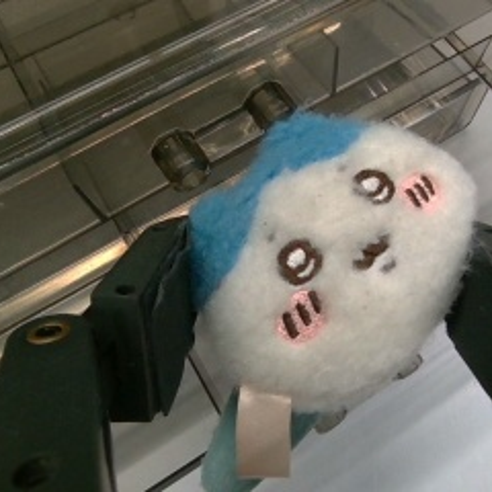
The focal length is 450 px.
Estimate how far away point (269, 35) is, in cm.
9.7
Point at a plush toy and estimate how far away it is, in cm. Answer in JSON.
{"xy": [331, 238], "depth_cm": 7.2}
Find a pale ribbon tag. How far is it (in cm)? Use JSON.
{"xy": [263, 406], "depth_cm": 7.3}
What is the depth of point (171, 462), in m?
0.156
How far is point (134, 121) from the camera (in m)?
0.095
